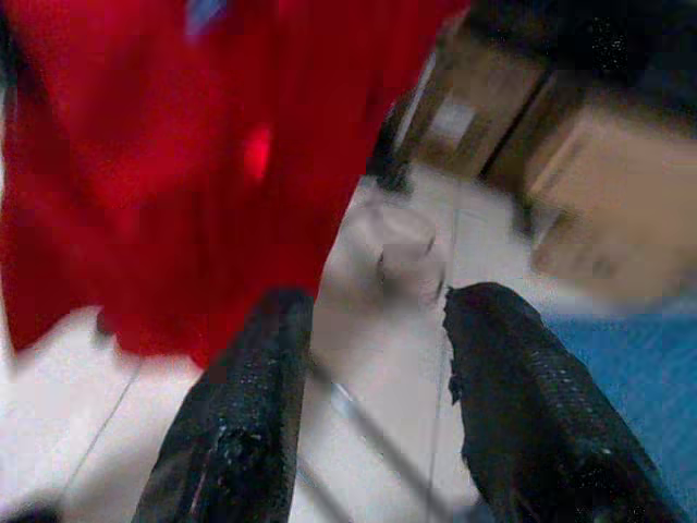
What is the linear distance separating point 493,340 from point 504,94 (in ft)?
3.892

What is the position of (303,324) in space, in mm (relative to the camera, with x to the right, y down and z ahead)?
(-9, 14, 89)

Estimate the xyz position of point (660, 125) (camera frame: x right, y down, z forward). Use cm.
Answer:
(65.4, -27.3, 91.3)

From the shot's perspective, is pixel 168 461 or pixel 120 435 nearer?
pixel 168 461

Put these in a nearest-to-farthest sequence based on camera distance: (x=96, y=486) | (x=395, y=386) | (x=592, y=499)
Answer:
(x=592, y=499) < (x=96, y=486) < (x=395, y=386)

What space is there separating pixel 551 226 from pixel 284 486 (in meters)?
1.155

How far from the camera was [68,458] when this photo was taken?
0.655 m

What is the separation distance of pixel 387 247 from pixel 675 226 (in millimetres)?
639

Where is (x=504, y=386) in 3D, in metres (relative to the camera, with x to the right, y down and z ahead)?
(0.025, 0.021, 0.071)

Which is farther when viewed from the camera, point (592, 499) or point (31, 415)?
point (31, 415)

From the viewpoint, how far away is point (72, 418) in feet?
2.256

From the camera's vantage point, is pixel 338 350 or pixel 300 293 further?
pixel 338 350

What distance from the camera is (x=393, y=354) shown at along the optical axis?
35.35 inches

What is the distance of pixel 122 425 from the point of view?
69.7 cm

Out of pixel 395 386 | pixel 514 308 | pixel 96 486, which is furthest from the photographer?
pixel 395 386

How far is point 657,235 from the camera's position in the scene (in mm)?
995

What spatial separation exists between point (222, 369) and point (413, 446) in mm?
804

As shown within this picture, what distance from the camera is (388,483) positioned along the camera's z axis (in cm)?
73.3

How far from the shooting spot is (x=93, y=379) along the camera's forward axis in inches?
28.68

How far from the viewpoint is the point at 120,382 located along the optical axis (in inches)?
28.92

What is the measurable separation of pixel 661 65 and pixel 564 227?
0.395 metres

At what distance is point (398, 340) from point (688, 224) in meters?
0.682

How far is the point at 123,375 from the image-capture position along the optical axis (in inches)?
29.30
